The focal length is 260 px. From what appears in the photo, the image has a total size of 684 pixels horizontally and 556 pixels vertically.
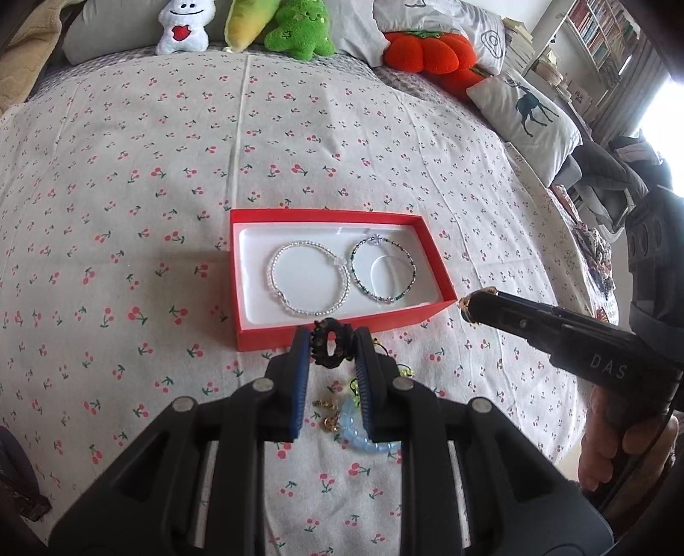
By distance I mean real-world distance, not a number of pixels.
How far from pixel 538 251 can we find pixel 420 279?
39.3cm

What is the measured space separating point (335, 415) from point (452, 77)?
93.6 centimetres

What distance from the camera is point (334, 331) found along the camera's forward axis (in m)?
0.124

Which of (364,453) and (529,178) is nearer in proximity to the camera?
(364,453)

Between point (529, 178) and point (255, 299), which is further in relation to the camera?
point (529, 178)

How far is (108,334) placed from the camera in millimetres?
145

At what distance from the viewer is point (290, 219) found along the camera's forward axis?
0.206 meters

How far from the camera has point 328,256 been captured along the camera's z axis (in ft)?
0.703

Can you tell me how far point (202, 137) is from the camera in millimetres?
262

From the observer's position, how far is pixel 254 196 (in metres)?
0.250

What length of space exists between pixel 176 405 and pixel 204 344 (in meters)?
0.122

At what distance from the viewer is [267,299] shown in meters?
0.178

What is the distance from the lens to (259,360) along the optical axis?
0.620ft

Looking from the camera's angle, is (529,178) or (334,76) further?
(529,178)

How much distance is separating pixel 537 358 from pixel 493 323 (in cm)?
28.2

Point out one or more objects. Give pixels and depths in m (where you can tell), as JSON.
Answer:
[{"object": "red heart", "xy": [181, 34]}, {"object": "dark green beaded bracelet", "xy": [382, 269]}, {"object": "clear beaded bracelet", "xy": [308, 278]}, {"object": "black beaded ring", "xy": [331, 349]}, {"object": "orange pumpkin cushion", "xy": [432, 59], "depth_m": 0.544}, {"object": "green star-shaped plush", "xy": [299, 30]}]

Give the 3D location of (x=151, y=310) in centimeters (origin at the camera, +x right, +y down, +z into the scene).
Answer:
(-14.0, 3.2, 16.8)

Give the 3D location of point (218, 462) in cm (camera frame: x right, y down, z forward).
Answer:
(-2.7, 4.7, 4.7)
